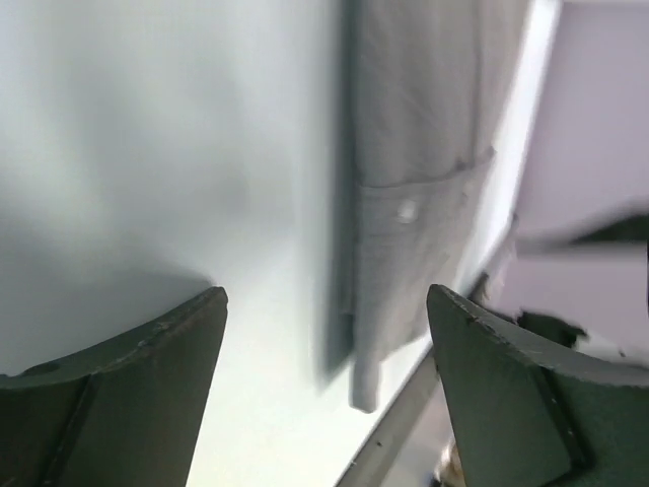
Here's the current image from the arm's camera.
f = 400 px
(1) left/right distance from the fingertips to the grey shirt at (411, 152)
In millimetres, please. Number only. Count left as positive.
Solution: -44
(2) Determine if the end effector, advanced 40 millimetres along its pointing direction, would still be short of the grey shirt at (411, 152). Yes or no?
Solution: yes
